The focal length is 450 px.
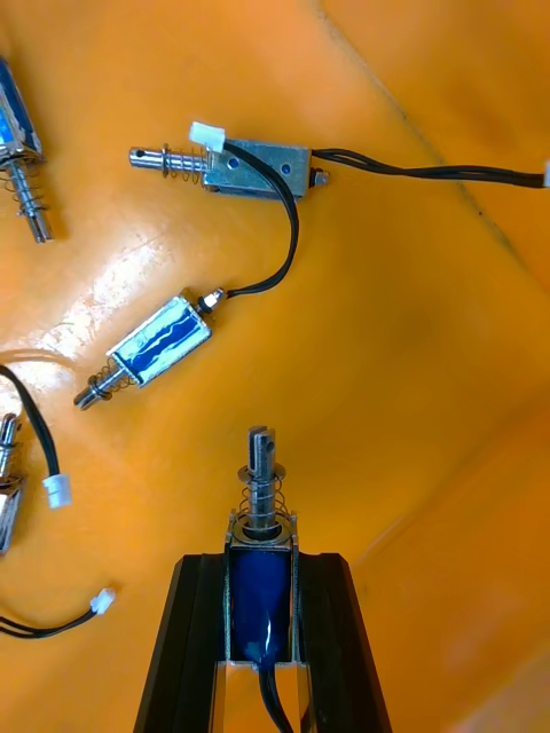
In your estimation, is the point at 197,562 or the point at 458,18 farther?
the point at 458,18

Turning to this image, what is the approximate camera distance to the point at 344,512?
0.17 metres

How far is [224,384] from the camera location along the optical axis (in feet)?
0.51

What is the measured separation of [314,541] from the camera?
0.17 m

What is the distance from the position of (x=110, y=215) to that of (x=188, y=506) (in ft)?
0.34

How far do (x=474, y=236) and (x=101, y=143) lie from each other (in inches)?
4.93

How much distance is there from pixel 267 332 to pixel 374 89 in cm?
8.4

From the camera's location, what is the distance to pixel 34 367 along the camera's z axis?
0.491ft

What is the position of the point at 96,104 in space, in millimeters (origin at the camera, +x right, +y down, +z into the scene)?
(-51, -77, 136)

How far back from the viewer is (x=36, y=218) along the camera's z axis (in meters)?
0.14

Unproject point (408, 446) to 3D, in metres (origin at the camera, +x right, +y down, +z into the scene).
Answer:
(0.053, 0.033, 0.166)

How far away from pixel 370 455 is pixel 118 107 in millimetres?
143

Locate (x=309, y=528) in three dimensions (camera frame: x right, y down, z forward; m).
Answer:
(0.017, 0.065, 0.170)

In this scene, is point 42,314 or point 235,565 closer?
point 235,565

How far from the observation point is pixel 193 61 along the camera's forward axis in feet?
0.44

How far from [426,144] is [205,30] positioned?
7.7 cm

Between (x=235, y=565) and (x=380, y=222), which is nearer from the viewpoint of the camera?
(x=235, y=565)

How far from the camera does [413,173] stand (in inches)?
5.31

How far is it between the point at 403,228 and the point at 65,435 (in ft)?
0.44

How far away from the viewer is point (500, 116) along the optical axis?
0.14 metres

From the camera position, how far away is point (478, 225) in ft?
0.50
